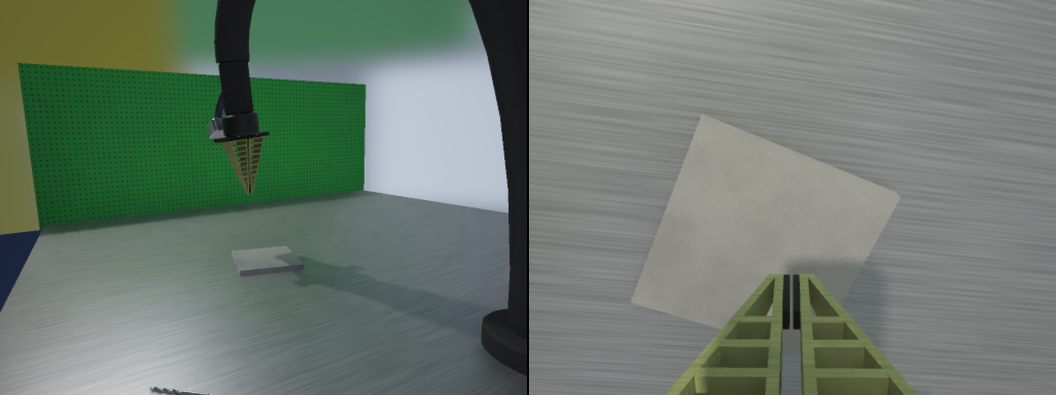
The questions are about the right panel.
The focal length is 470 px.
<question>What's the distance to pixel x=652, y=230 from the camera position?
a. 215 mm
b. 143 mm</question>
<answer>a.</answer>
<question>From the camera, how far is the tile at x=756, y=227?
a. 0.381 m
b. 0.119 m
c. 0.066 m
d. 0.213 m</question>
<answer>d.</answer>
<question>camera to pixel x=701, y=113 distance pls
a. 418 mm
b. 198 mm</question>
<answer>b.</answer>
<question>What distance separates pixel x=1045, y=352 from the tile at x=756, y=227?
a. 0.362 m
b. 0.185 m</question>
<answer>b.</answer>
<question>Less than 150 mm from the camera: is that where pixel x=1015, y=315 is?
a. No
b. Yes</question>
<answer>a.</answer>
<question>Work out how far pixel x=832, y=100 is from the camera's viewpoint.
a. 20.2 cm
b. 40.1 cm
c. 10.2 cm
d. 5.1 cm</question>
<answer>a.</answer>
